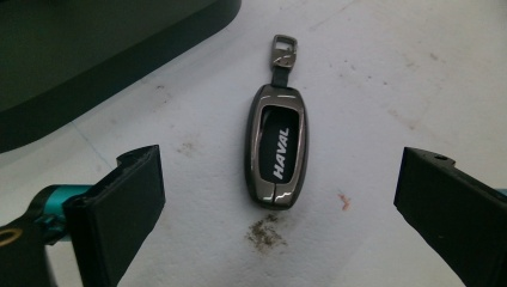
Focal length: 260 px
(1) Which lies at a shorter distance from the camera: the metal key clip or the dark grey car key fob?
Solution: That would be the dark grey car key fob.
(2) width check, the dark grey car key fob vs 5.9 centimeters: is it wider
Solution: No.
